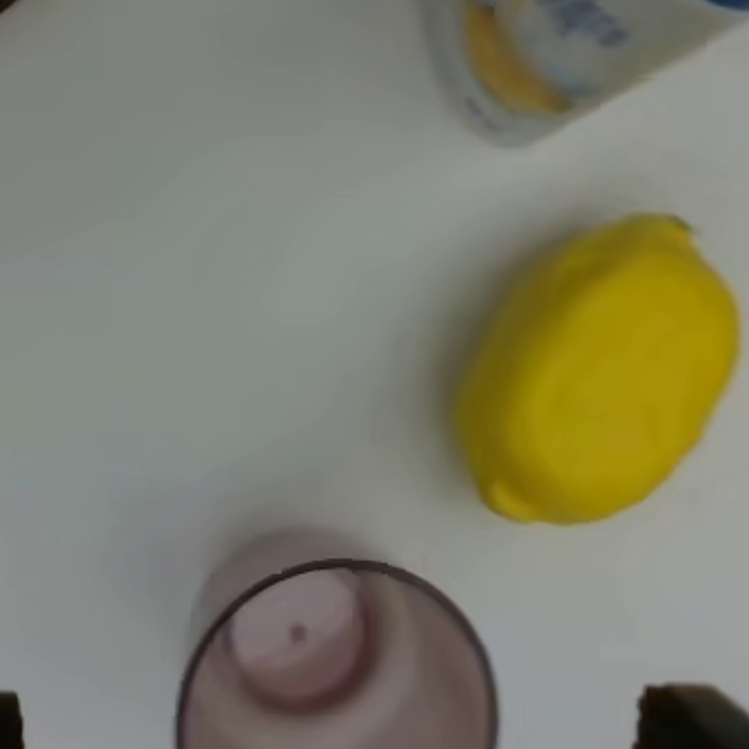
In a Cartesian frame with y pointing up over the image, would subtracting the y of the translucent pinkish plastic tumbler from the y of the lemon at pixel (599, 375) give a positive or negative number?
Positive.
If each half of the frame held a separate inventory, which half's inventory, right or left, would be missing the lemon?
Left.
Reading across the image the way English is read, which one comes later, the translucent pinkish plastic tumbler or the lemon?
The lemon.
